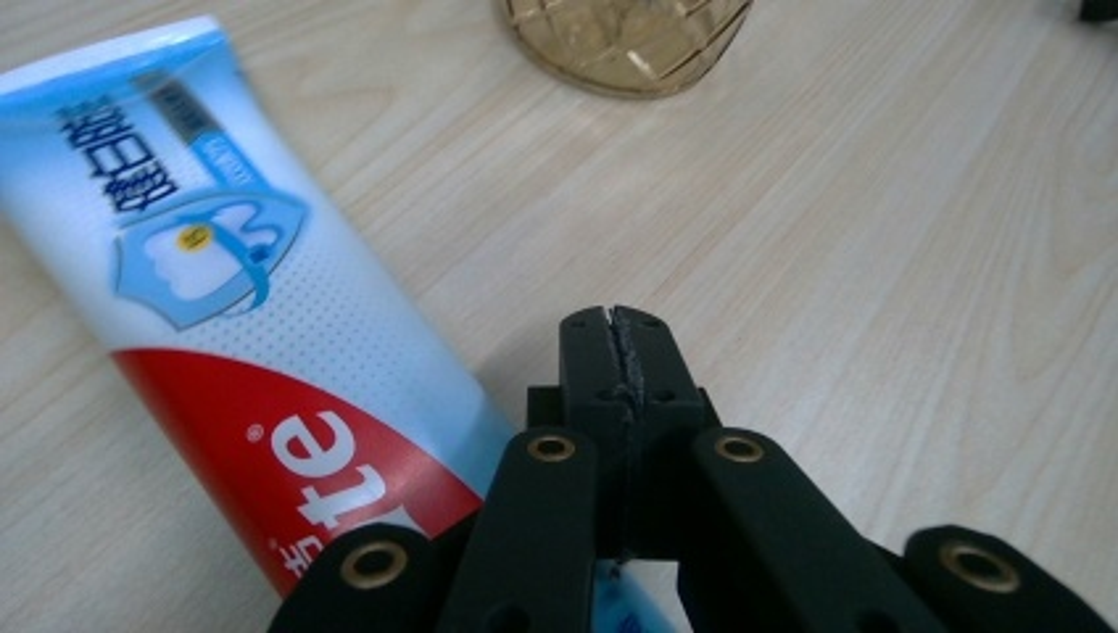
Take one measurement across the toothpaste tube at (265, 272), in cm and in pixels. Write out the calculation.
Real size: about 4.4 cm
Endpoints: (127, 373), (342, 217)
Apparent size = sqrt((342 - 127)^2 + (373 - 217)^2) = 266 px
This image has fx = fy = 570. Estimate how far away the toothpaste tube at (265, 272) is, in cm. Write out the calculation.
Depth = focal length * real size / apparent size = 570 * 4.4 / 266 = 9.4 cm
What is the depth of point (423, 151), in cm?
14.0
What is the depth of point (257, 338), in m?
0.091
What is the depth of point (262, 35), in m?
0.146
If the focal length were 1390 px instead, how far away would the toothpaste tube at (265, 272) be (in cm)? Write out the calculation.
Depth = focal length * real size / apparent size = 1390 * 4.4 / 266 = 23.0 cm
